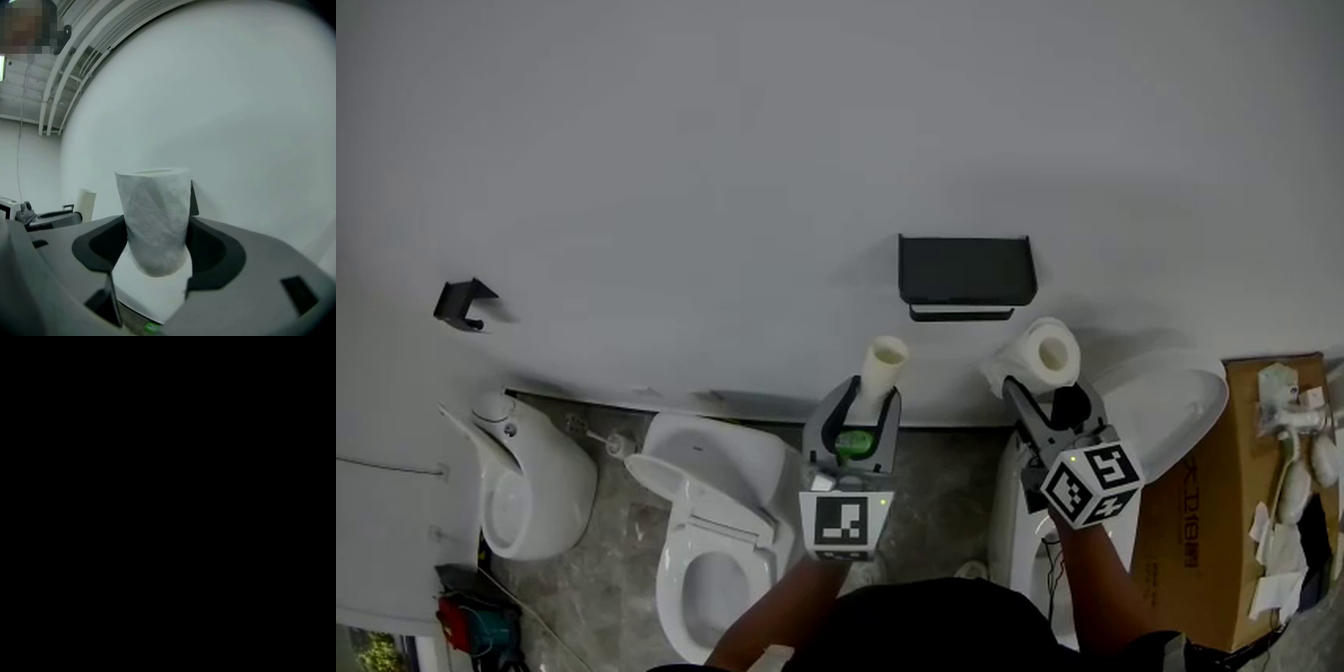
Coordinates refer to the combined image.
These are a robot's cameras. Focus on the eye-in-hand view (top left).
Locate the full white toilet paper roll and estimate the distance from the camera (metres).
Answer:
[155,220], 0.076 metres

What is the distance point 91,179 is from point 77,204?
452mm

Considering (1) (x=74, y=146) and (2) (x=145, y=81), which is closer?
(2) (x=145, y=81)

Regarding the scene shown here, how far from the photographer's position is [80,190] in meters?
0.152

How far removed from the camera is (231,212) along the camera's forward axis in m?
0.199

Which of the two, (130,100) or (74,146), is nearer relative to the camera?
(130,100)

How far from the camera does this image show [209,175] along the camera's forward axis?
0.742 ft

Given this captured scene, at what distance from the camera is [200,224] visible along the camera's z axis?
8.1 centimetres

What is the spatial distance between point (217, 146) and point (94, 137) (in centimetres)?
65.8

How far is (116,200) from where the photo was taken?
0.371 meters

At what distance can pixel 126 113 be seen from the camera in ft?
1.207

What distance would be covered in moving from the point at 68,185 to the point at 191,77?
1.431 m

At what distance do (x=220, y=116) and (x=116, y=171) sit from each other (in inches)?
15.89

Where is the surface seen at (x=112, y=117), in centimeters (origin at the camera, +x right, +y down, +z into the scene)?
(-27.4, -25.6, 41.8)

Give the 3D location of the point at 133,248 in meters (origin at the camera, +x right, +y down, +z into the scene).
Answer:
(-0.037, 0.094, 0.091)

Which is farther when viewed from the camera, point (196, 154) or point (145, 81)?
point (145, 81)

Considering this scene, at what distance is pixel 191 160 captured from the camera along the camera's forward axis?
0.808ft

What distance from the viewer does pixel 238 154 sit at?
19.9 cm
